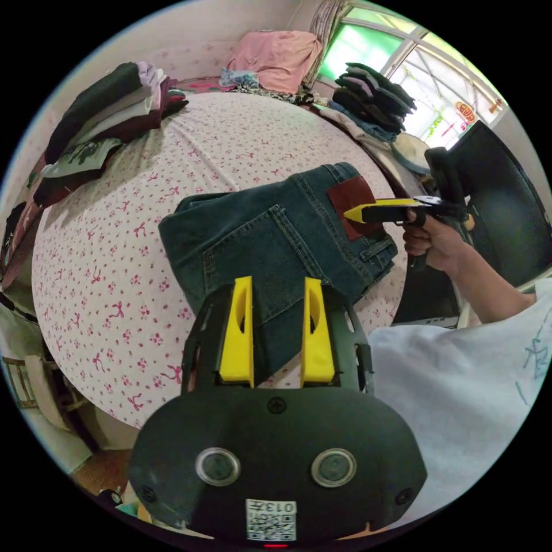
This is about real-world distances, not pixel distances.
- Now find how far the point at (x=397, y=282) is from the point at (x=311, y=141).
- 596 millimetres
- Estimate the distance between the camera and the point at (x=276, y=149).
- 414 millimetres
- Quick one: depth of the point at (x=397, y=282)?
- 382 millimetres
- Is the point at (x=171, y=295) in front of the point at (x=311, y=141), as seen from the camera? Write 1 for yes and 0 for no.
- 1
- Camera-to-point at (x=194, y=413) range?
- 40 millimetres
- Roughly how far is the point at (x=276, y=149) from the point at (x=146, y=191) in the actual scene?
- 398 millimetres
- Depth difference? the point at (x=391, y=165) vs. the point at (x=146, y=191).
- 363 millimetres
